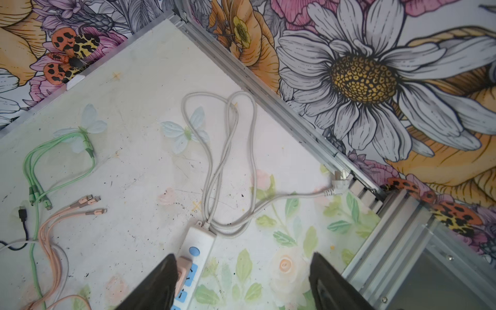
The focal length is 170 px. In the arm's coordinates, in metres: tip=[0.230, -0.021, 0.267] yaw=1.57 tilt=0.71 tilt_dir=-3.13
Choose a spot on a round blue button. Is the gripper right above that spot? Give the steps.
Round blue button: at (193, 250)
Spot straight below the gripper: (242, 225)
Offset right in the image: about -0.087 m
Offset up in the image: about -0.038 m
Image right, in the arm's axes = (cos(yaw), sin(yaw)) = (cos(1.57), sin(1.57)) = (0.001, 1.000)
Image up, in the arm's axes = (-sin(yaw), cos(yaw)) = (-1.000, 0.001)
Move = offset right * image right + offset up * image up = -0.087 * (0.001, 1.000) + (-0.038) * (-1.000, 0.001) = (0.038, -0.087) m
New position = tip + move = (0.230, -0.021) + (0.038, -0.087) = (0.268, -0.108) m
Distance to move = sqrt(0.038^2 + (-0.087)^2) = 0.095 m
Lined up (within 0.02 m)? 0.095 >= 0.02, so no
